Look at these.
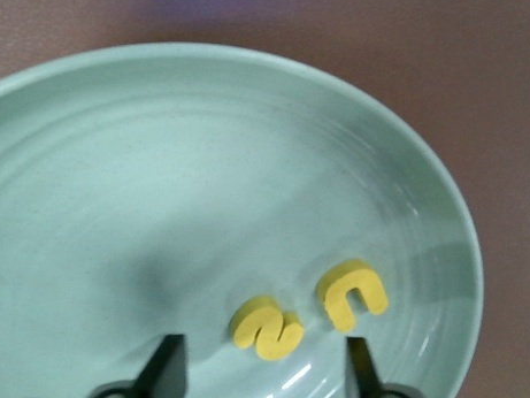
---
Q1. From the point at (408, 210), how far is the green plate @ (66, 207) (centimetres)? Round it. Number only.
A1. 11

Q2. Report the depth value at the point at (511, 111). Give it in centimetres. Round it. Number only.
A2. 16

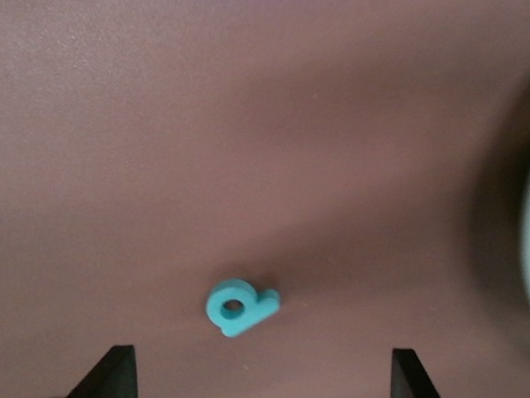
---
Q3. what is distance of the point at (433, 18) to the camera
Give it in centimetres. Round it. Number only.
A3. 17

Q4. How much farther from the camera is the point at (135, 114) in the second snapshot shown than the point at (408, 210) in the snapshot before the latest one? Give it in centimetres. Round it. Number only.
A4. 4

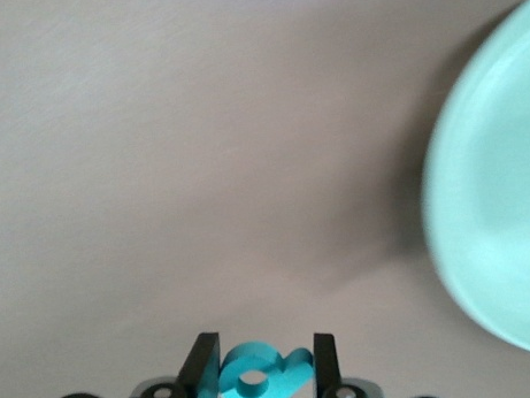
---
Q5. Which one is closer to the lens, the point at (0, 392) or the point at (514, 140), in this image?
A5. point at (514, 140)

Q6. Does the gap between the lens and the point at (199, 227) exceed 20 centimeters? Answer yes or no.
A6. Yes

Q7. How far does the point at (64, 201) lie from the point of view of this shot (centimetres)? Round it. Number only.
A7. 24

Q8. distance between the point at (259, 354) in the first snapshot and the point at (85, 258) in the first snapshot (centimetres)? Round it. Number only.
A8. 7

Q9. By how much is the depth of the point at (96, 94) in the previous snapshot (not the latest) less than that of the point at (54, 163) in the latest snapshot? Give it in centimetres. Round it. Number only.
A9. 4

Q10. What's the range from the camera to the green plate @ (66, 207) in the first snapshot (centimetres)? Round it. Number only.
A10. 14

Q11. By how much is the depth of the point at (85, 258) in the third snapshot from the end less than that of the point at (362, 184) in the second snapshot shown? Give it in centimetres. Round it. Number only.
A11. 5

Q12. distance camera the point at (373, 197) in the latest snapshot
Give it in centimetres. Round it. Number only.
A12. 22

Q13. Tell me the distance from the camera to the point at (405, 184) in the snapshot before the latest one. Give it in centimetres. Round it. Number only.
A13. 20

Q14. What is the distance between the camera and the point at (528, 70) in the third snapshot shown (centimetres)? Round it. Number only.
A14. 19

